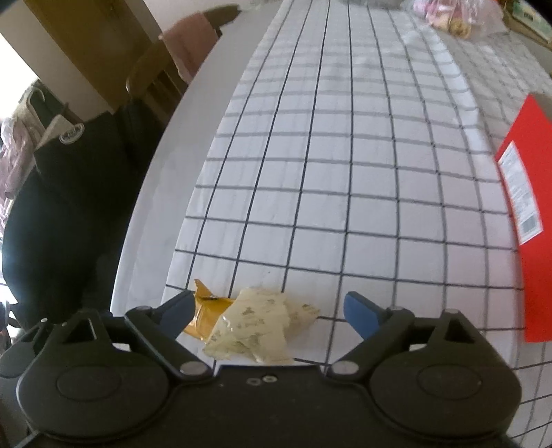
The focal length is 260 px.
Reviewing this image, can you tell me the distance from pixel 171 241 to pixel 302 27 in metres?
0.465

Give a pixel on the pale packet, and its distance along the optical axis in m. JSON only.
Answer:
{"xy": [255, 327], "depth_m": 0.154}

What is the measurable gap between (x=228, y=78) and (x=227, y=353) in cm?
38.9

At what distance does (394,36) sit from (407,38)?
26 millimetres

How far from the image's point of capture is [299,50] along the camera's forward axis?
1.135 feet

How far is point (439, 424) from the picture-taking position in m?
0.032

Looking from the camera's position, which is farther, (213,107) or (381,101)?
(213,107)

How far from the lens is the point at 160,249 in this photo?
262mm

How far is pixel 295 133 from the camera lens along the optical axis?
10.80 inches

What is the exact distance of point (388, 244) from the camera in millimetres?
205

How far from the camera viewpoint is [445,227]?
0.196m

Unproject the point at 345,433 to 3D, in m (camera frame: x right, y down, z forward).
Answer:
(0.014, 0.037, 0.036)

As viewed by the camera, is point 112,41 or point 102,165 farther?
point 112,41

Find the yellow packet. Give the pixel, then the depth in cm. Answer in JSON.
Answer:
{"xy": [203, 317], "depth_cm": 19.8}

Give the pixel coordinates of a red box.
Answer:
[531, 206]

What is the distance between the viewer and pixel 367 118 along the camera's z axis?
0.852 ft

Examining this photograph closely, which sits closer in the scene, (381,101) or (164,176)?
(381,101)

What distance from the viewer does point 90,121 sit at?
1.589 feet

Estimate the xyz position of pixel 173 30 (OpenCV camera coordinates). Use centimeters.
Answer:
(-26.7, -55.5, 49.4)

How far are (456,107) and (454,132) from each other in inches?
2.06
